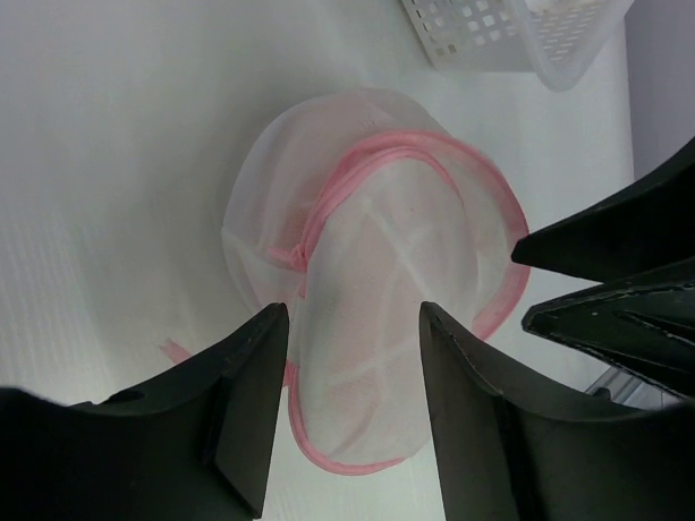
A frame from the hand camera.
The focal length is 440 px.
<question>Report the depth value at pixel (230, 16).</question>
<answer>24.8 centimetres</answer>
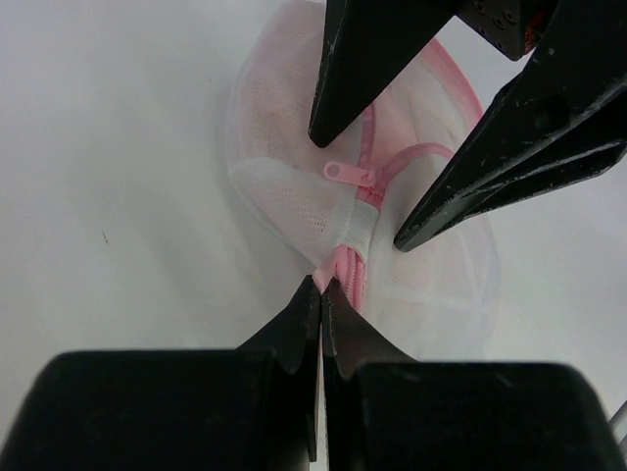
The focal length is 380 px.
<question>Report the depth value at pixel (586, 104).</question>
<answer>8.0 centimetres</answer>
